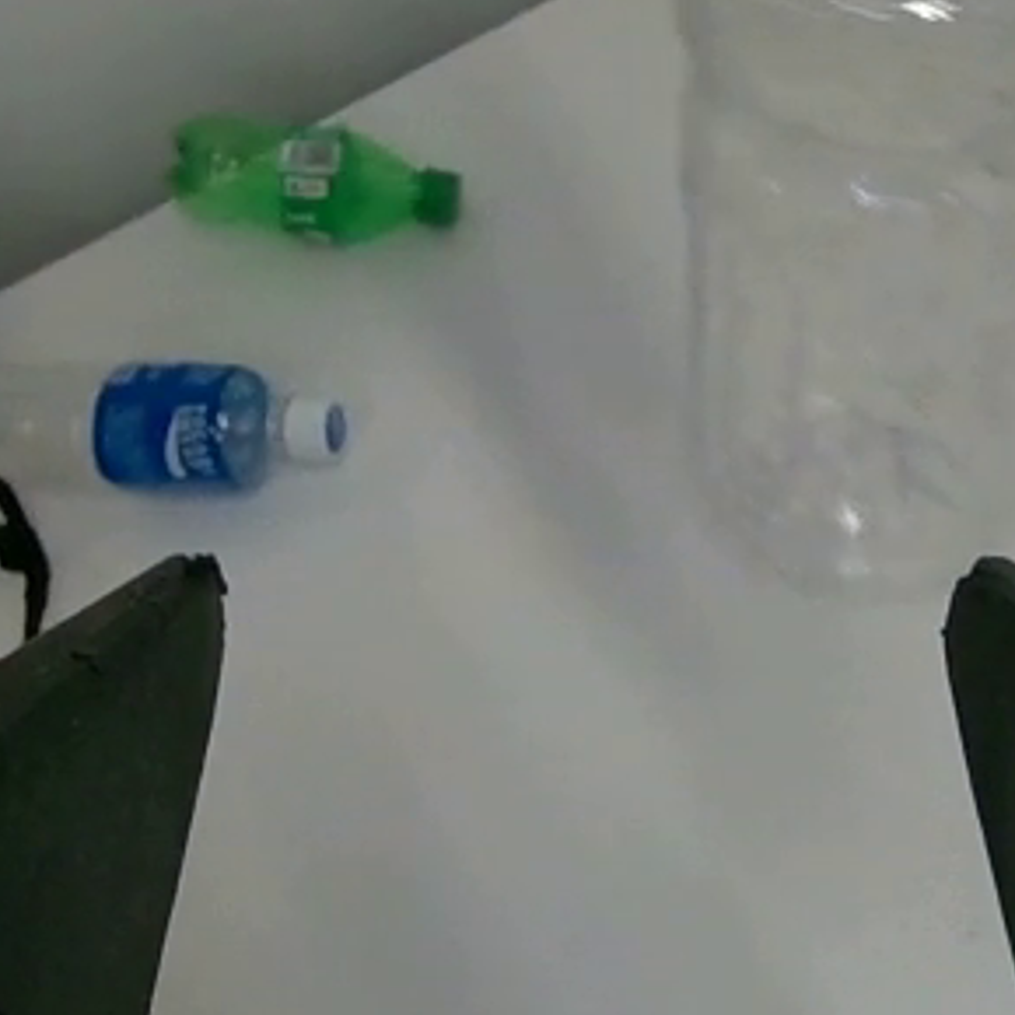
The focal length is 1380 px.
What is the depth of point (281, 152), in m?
0.745
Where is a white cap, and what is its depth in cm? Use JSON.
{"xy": [316, 425], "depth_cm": 66.4}
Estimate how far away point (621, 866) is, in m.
0.566
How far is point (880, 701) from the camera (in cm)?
58.5
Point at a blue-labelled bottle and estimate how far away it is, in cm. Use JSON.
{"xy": [169, 425], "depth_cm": 65.9}
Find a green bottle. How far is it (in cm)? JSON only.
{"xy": [323, 180], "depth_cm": 74.2}
